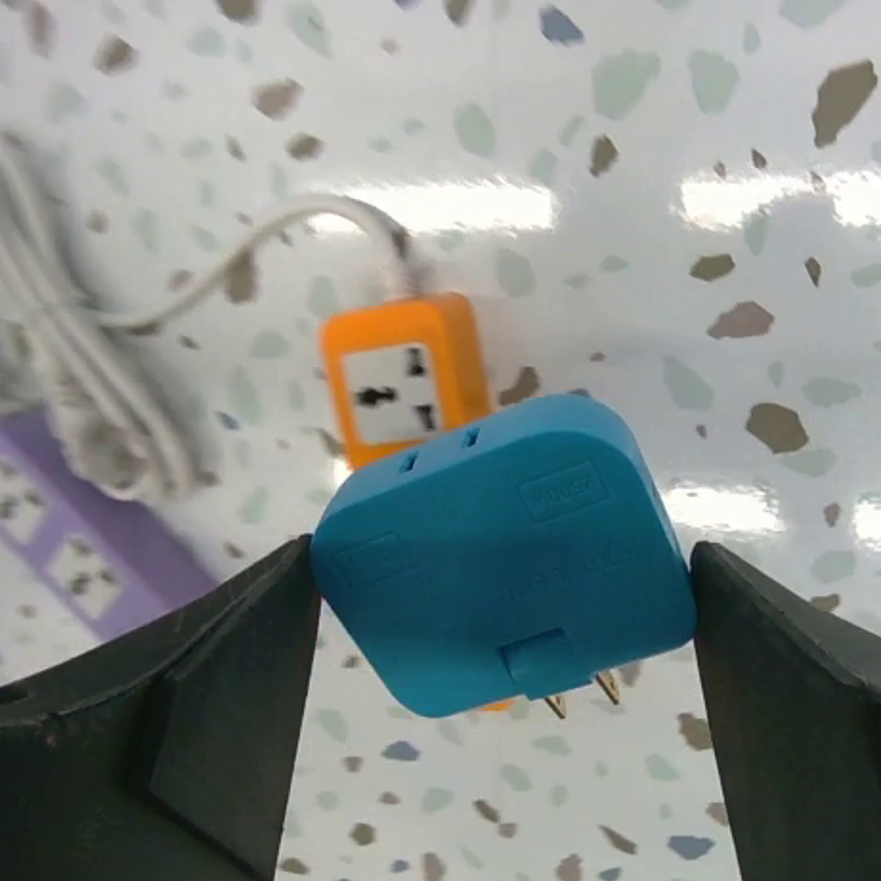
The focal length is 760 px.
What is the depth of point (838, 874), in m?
0.08
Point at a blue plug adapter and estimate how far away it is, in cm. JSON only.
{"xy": [503, 551], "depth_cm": 13.4}
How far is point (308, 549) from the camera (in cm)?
13.9
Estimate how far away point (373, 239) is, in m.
0.28
